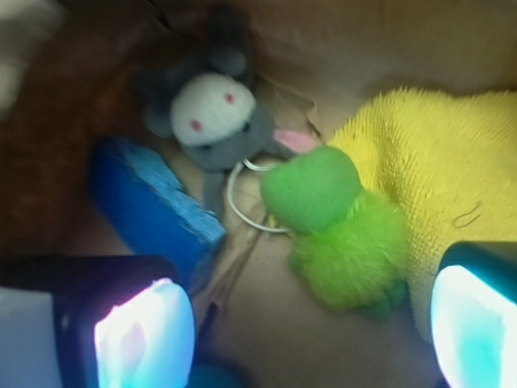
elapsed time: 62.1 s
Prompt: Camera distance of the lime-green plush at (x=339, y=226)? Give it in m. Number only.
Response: 0.114

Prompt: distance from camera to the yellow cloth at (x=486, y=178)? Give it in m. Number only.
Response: 0.120

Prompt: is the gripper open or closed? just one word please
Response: open

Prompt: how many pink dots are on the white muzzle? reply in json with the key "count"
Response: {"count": 2}

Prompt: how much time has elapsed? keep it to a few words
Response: 62.1 seconds

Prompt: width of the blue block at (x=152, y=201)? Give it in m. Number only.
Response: 0.032

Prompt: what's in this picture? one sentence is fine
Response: a gray plush animal, a fuzzy green toy, a blue block-like object and a yellow cloth lie on a brown surface, with the gripper's brightly lit fingers at the bottom.

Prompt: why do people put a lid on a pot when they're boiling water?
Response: it keeps the heat in so the water boils faster.

